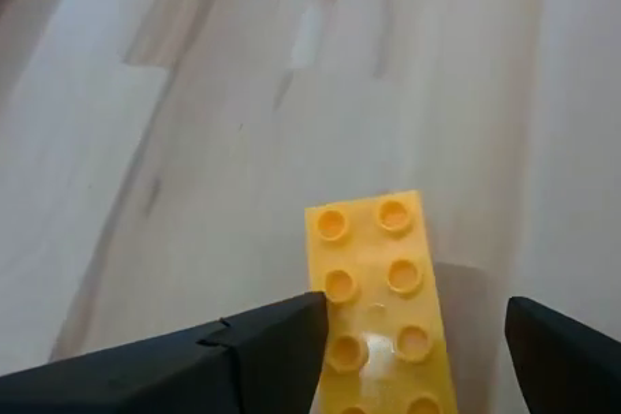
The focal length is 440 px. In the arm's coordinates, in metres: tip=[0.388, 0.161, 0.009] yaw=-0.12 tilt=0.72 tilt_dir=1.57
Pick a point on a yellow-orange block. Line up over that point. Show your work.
Yellow-orange block: at (382, 320)
Spot straight below the gripper: (415, 319)
Gap right in the image ~ -0.007 m
Gap up in the image ~ -0.001 m
Image right, in the arm's axes = (cos(yaw), sin(yaw)) = (cos(-0.12), sin(-0.12)) = (0.993, -0.120)
Image up, in the arm's axes = (-sin(yaw), cos(yaw)) = (0.120, 0.993)
Move = gap right * image right + gap up * image up = -0.007 * (0.993, -0.120) + (-0.001) * (0.120, 0.993) = (-0.007, 0.000) m
Goal = tip + move = (0.388, 0.161) + (-0.007, 0.000) = (0.381, 0.161) m
Length of the move = sqrt((-0.007)**2 + 0.000**2) = 0.007 m
Lined up before moving (within 0.02 m)? 0.007 < 0.02, so yes
